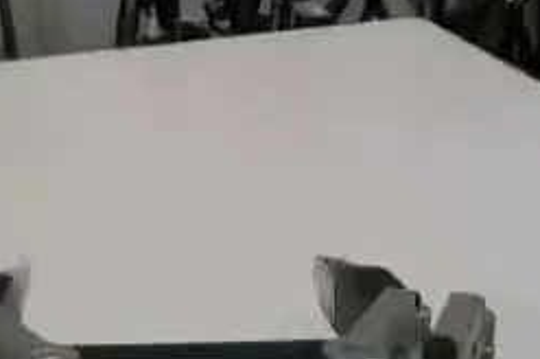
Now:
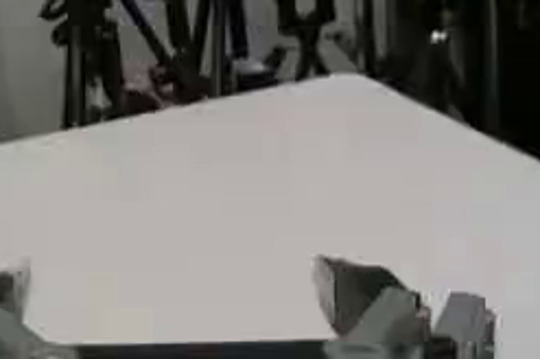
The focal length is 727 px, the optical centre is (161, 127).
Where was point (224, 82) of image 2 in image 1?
[282, 22]
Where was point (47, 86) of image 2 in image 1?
[100, 9]
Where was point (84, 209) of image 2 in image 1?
[122, 130]
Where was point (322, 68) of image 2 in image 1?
[387, 15]
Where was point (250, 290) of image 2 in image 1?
[285, 228]
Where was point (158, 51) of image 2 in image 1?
out of view
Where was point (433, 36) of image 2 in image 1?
out of view
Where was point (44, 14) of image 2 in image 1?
out of view
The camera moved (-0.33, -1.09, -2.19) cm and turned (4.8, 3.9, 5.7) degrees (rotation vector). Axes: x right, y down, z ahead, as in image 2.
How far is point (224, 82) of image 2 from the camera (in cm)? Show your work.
In image 1: (282, 22)
Lens distortion: small
With the camera's turn undone = (282, 22) rotated by (-4.8, -3.9, -5.7) degrees = (223, 75)
Disparity in y = 75 - 82 = -7 px, too small to triangulate
Depth by eye ~ 133.9 cm
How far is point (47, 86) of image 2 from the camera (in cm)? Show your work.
In image 1: (100, 9)
Lens distortion: small
With the camera's turn undone = (100, 9) rotated by (-4.8, -3.9, -5.7) degrees = (42, 79)
Disparity in y = 79 - 86 = -7 px, too small to triangulate
Depth by eye ~ 170.1 cm
